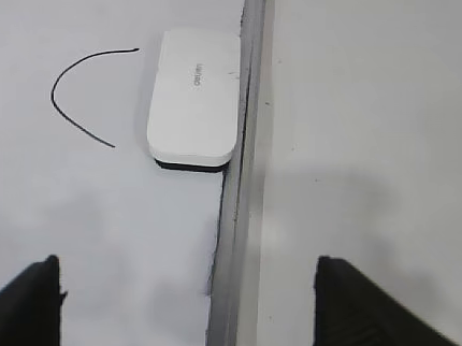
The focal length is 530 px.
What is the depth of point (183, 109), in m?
0.38
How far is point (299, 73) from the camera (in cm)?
45.0
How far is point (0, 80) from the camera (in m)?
0.43
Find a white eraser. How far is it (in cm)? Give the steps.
Pixel: (193, 109)
Edge pixels: (153, 94), (238, 101)
Apparent size = sqrt((238 - 153)^2 + (101 - 94)^2) = 85 px
Physical size: about 6.3 cm
Depth = focal length * physical size / apparent size = 530 * 6.3 / 85 = 39.3 cm
